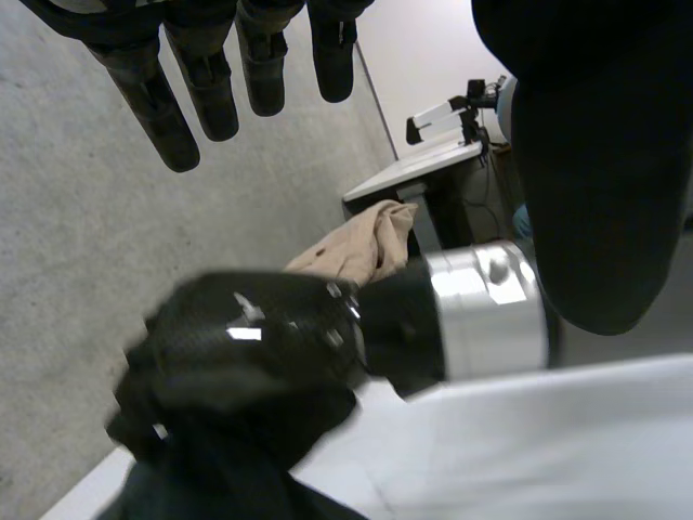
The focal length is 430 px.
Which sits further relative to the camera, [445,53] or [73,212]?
[445,53]

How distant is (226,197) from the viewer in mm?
1104

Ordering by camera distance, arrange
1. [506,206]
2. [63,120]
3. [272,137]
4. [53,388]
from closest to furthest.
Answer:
[53,388]
[63,120]
[272,137]
[506,206]

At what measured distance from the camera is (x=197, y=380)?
0.182 metres

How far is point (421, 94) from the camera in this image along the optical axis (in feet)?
7.979

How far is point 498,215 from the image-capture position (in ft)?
7.233

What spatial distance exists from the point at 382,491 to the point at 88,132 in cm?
79.1

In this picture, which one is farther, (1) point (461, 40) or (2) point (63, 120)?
(1) point (461, 40)

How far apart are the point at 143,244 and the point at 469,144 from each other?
1473mm

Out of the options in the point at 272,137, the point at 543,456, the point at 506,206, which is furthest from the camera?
the point at 506,206

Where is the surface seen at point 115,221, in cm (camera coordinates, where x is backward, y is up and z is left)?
(-79.0, 7.9, 43.4)

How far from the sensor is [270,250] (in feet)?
4.017

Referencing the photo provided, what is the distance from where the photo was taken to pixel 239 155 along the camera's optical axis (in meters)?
1.200

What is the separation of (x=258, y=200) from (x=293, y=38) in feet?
2.950

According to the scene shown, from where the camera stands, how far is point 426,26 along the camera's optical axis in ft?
7.595

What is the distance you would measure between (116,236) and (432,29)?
2.150 meters

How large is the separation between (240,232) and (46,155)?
0.485 m

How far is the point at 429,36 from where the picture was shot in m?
2.323

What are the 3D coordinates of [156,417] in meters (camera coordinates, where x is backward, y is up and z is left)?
(-0.187, -0.068, 0.085)

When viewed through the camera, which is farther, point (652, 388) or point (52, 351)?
point (52, 351)

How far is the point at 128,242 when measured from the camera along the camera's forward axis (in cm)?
80.4

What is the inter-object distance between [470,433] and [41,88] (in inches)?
33.69

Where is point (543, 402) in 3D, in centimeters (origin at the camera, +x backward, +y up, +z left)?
(-41.3, -13.6, -19.1)
